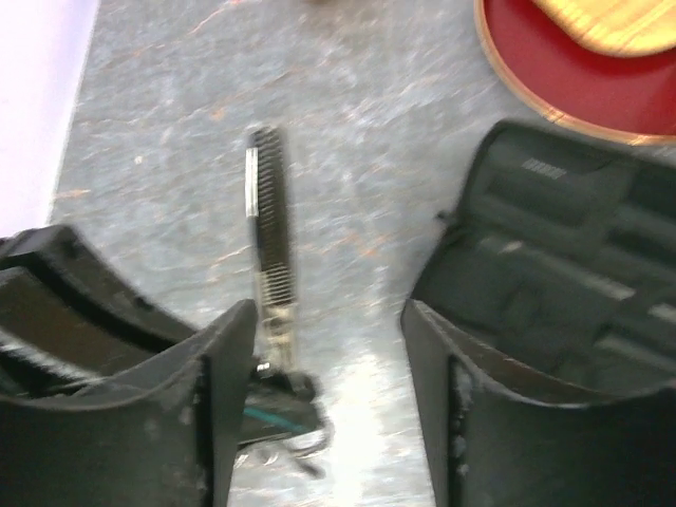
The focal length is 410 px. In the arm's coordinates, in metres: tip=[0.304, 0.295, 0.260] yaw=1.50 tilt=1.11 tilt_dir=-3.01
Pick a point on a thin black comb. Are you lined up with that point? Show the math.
Thin black comb: at (267, 217)
Spot straight below the gripper: (435, 327)
Error right in the image ≈ -0.007 m
Error up in the image ≈ 0.027 m
Image right, in the arm's axes = (cos(yaw), sin(yaw)) = (cos(1.50), sin(1.50)) = (0.071, 0.997)
Image up, in the arm's axes = (-sin(yaw), cos(yaw)) = (-0.997, 0.071)
Move = error right × image right + error up × image up = -0.007 × (0.071, 0.997) + 0.027 × (-0.997, 0.071) = (-0.027, -0.005) m
New position = tip + move = (0.304, 0.295) + (-0.027, -0.005) = (0.277, 0.290) m
Length of the move = √((-0.027)² + (-0.005)²) = 0.027 m
Lined up (within 0.02 m)? 0.027 ≥ 0.02, so no
